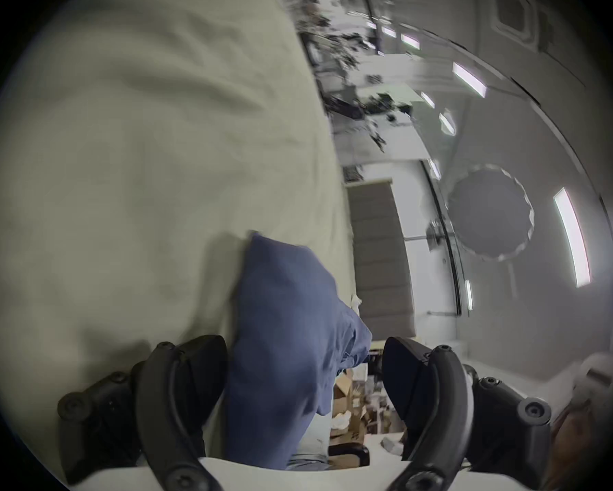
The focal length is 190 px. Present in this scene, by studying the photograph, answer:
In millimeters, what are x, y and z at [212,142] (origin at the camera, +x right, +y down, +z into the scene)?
(-51, -57, 89)

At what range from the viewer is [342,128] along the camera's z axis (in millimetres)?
3204

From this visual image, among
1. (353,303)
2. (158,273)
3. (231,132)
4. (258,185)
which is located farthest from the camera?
(353,303)

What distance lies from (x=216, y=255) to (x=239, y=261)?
0.072ft

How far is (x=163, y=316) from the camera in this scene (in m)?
0.06

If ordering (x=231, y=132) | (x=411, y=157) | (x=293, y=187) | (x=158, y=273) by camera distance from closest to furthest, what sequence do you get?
(x=158, y=273) → (x=231, y=132) → (x=293, y=187) → (x=411, y=157)

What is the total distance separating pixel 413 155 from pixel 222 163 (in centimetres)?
321.7

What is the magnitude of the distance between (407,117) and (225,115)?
414.9cm

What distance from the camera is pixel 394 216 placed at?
121.5 cm

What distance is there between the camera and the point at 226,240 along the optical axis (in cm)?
10.4

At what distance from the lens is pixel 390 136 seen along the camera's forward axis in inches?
109.77

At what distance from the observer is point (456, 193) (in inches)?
52.61

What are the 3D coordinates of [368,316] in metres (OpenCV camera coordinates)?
(0.357, 0.406, 1.029)

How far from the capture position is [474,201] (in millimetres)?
1207

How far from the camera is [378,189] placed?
132.8cm

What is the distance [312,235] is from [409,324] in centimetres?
96.6

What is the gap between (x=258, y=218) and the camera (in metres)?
0.14

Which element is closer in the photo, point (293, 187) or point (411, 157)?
point (293, 187)

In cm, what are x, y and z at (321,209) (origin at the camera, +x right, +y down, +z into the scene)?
(3.0, -7.1, 38.3)

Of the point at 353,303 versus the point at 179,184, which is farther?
the point at 353,303

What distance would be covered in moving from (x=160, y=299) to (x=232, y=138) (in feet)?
0.33
